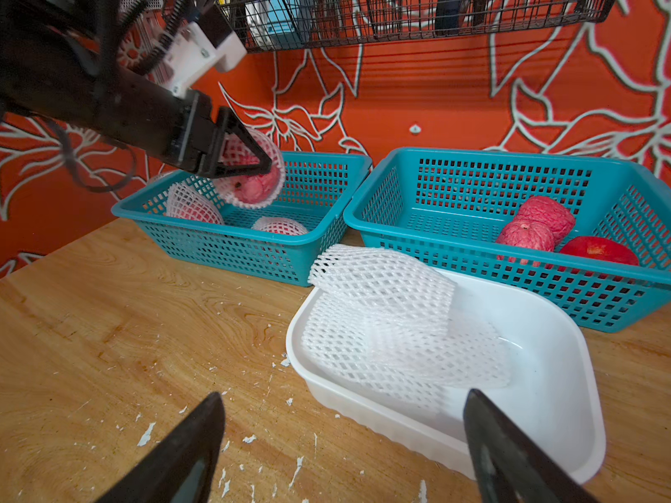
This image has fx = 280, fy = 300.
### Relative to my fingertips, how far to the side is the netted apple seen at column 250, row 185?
With respect to the gripper tips, the lateral displacement of the netted apple seen at column 250, row 185 is 120 mm to the left.

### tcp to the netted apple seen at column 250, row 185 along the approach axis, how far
Only counting the approach direction, the netted apple seen at column 250, row 185 is forward of the fingertip plane by 277 mm.

